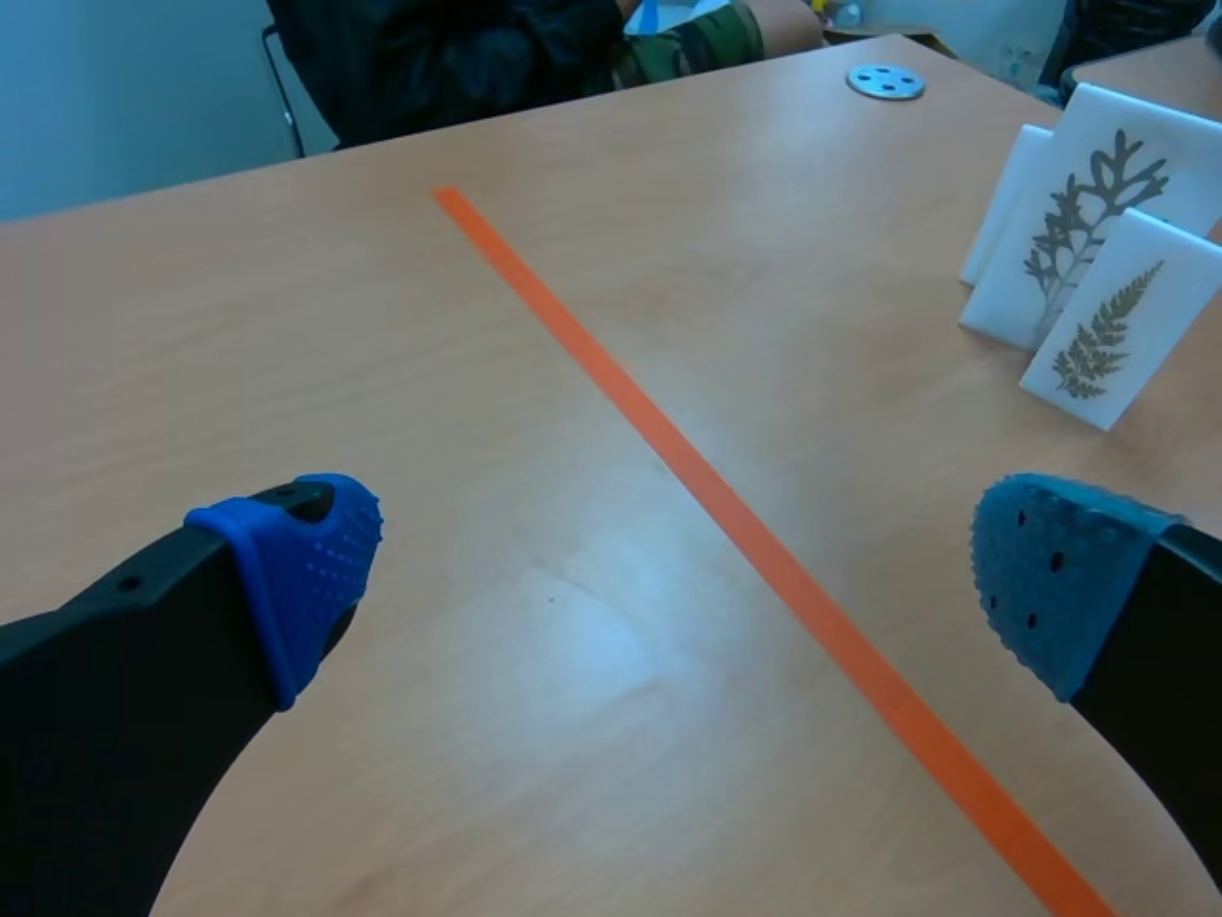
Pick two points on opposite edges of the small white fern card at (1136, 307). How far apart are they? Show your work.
Real span ≈ 10.6 cm
Edges: (1073, 413), (1182, 231)
Apparent span = sqrt((1182 - 1073)^2 + (413 - 231)^2) = 212 px
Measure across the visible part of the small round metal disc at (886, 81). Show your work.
Real span ≈ 6.6 cm
Edges: (849, 75), (922, 87)
Apparent span = sqrt((922 - 849)^2 + (87 - 75)^2) = 74 px
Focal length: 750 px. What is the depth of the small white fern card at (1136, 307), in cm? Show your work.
Distance = focal length * real span / apparent span = 750 * 10.6 / 212 = 37.5 cm
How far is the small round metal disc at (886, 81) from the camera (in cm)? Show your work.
Distance = focal length * real span / apparent span = 750 * 6.6 / 74 = 66.9 cm
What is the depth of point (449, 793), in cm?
27.5
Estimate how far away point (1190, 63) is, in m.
0.798
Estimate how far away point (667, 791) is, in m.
0.278
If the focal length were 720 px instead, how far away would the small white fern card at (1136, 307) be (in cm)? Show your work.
Distance = focal length * real span / apparent span = 720 * 10.6 / 212 = 36.0 cm
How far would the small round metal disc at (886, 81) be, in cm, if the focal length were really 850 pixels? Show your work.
Distance = focal length * real span / apparent span = 850 * 6.6 / 74 = 75.8 cm
